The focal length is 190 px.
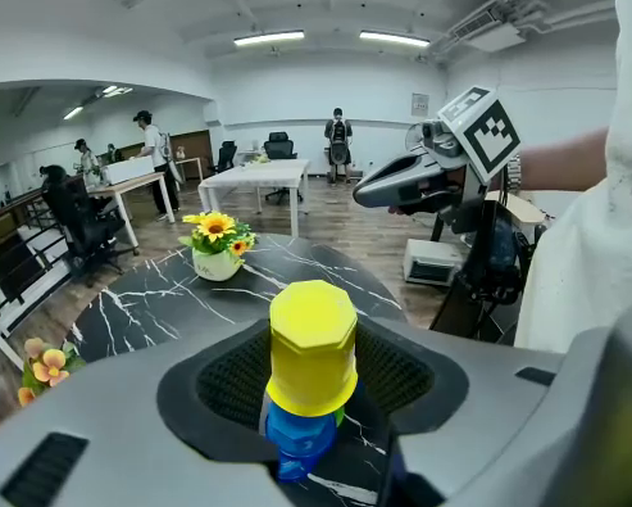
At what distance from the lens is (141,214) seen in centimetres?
272.1

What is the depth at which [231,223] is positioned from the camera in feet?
1.467

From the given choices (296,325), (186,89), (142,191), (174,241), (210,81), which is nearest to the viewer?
(296,325)

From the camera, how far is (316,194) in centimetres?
363.6

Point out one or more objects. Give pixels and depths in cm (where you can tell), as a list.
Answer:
- blue cup (298,438)
- yellow cup (312,344): 8.7 cm

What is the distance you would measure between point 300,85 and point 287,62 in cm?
65.9

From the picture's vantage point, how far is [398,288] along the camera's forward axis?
1528 mm

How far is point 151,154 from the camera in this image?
206.2cm

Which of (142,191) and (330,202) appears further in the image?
(142,191)

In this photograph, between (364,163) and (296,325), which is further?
(364,163)

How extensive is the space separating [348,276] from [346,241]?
5.494 ft

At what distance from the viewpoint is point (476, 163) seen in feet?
0.467

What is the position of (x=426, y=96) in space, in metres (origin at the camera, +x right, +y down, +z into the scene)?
(2.790, -3.762, 3.485)

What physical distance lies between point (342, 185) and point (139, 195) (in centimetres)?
512.2

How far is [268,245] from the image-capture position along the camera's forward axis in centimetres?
63.5

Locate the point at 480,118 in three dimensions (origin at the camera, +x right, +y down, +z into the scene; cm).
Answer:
(15.1, -11.5, 11.8)

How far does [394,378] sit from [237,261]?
0.437 meters

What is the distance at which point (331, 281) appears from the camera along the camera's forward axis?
49.6 cm
